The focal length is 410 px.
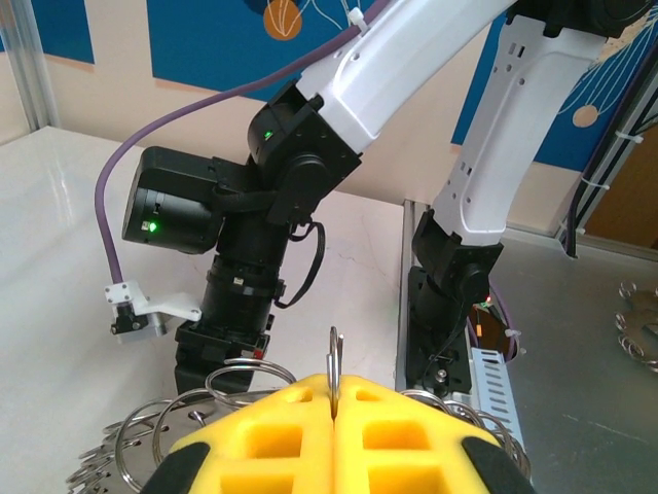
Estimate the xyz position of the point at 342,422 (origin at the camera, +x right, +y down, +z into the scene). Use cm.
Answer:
(0.2, 3.1, 7.0)

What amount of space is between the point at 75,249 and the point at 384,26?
46.8cm

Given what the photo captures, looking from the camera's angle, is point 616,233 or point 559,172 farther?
point 616,233

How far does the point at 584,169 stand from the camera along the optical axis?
67.5 cm

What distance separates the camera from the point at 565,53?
0.294 meters

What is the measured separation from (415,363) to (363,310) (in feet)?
0.319

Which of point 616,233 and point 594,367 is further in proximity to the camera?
point 616,233

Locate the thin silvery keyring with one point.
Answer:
(332,358)

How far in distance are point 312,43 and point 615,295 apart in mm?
617

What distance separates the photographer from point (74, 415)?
349 millimetres

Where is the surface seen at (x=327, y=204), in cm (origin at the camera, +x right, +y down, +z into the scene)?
(-0.4, -7.3, 70.6)

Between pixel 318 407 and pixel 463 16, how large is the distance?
0.271 m

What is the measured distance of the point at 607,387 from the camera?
1.541 feet

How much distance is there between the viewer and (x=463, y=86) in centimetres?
63.4

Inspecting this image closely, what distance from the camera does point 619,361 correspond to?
0.505m

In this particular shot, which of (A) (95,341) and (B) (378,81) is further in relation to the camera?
(A) (95,341)

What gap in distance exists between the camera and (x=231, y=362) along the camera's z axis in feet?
1.008

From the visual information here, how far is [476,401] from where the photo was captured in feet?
1.399
